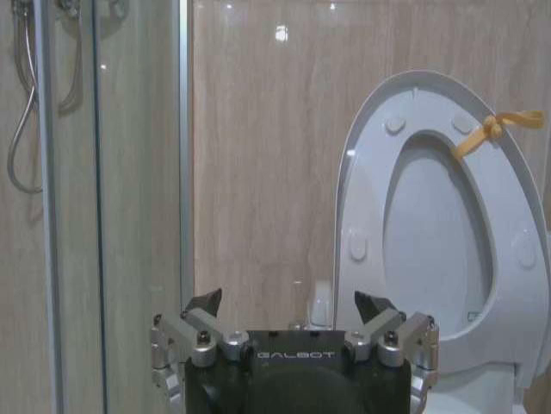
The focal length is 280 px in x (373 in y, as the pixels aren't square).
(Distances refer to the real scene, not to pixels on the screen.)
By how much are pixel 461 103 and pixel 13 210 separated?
3.907 ft

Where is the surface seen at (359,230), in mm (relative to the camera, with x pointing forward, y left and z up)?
(522, -154, -27)

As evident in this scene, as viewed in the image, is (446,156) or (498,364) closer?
(498,364)

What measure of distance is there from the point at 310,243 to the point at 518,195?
44.6cm

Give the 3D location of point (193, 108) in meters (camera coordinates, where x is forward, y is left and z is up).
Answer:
(0.773, 0.234, 0.215)

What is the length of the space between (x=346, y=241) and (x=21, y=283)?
3.100 ft

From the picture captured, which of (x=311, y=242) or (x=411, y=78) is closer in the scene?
(x=411, y=78)

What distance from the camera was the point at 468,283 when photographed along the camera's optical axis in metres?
0.52

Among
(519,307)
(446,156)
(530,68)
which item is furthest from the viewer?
(530,68)

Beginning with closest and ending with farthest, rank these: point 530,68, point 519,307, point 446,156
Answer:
1. point 519,307
2. point 446,156
3. point 530,68

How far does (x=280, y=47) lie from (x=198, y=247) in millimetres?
479

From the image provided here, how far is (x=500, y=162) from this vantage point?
0.49 metres

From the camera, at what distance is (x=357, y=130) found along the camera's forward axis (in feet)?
1.82

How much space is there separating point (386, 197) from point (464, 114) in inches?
7.75

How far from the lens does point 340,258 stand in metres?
0.51

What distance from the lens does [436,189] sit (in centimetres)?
54.7

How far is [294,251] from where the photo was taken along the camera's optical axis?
767mm

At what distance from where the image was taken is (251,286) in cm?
76.9

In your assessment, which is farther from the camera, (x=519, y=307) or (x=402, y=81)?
(x=402, y=81)

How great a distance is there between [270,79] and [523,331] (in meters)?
0.68

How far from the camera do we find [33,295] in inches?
32.46

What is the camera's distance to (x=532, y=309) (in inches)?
16.92

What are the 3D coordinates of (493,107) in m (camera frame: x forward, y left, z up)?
(0.744, -0.586, 0.212)
